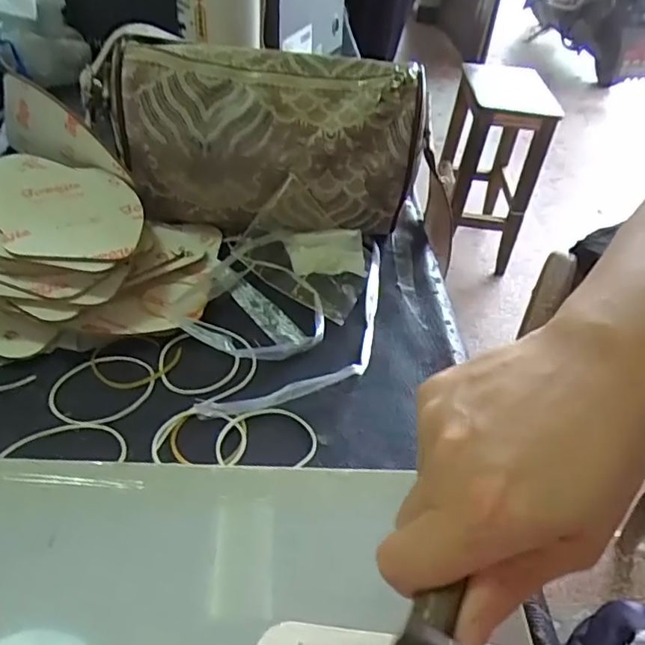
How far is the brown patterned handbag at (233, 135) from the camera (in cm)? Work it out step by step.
Opposite edges: (83, 103), (424, 137)
Actual size ~ 26.8 cm
Size in pixels = sqrt((424 - 83)**2 + (137 - 103)**2) = 343 px
Focal length ~ 590 px
Distance from the camera = focal length * actual size / size in pixels = 590 * 26.8 / 343 = 46.1 cm
